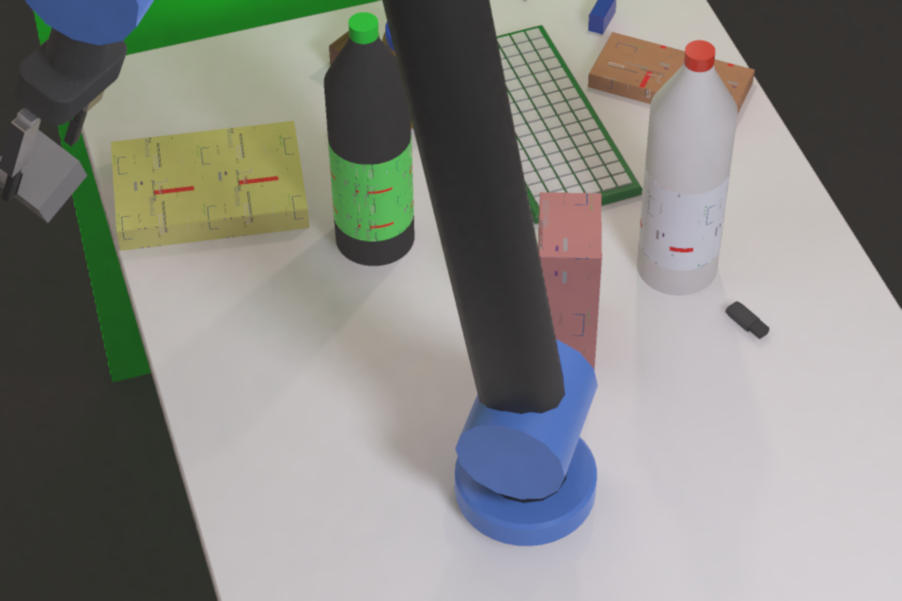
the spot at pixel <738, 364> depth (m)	2.1
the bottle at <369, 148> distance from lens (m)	2.1
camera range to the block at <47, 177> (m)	1.9
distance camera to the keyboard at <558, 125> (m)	2.3
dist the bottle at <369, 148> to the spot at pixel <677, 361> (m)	0.4
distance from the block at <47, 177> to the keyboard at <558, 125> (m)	0.7
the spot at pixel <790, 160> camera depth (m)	2.3
